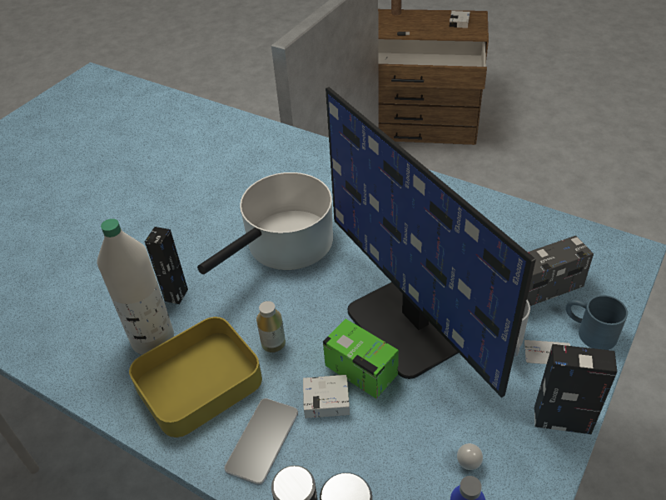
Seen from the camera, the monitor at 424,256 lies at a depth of 118 cm.
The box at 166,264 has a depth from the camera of 136 cm.
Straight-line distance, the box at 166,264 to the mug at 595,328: 83 cm.
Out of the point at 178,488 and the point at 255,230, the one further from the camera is the point at 178,488.
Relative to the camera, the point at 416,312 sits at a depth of 133 cm.
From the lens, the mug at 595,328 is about 128 cm away.
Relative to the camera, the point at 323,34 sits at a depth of 217 cm.
